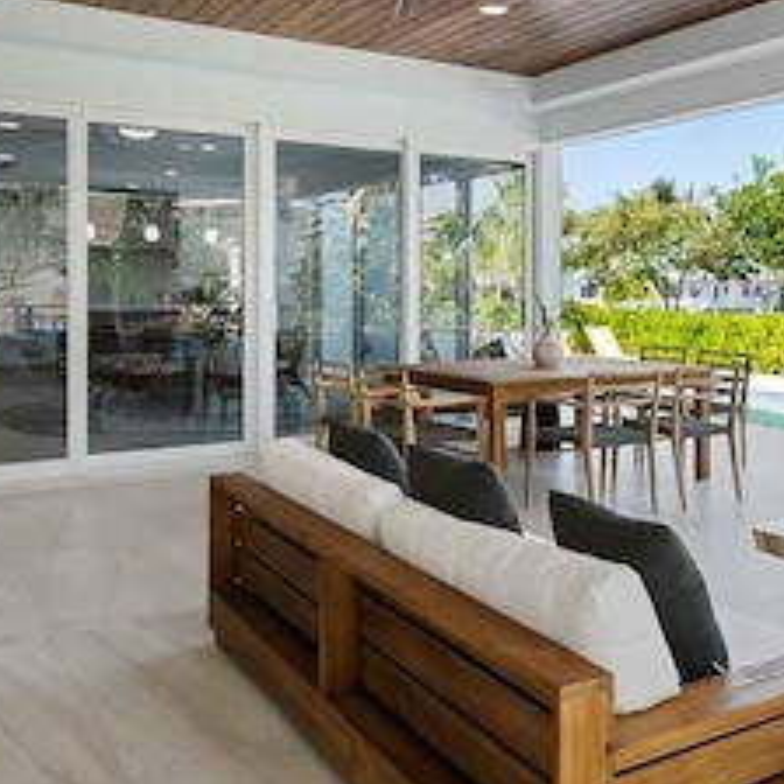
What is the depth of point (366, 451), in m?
3.092
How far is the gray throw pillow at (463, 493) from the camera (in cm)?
247.7
